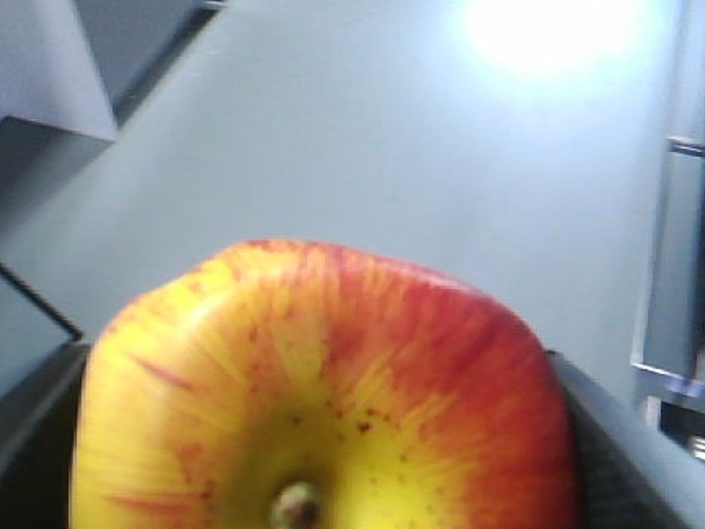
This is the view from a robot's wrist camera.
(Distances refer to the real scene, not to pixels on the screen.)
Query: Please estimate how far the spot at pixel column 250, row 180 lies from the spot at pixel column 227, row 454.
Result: Around 166 cm
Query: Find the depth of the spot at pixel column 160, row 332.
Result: Around 10 cm
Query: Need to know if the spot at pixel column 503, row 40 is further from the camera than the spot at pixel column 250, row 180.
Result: Yes
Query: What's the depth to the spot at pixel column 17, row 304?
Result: Around 153 cm
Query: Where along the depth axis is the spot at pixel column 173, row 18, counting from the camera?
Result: Around 197 cm
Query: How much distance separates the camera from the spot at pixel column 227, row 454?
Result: Around 10 cm
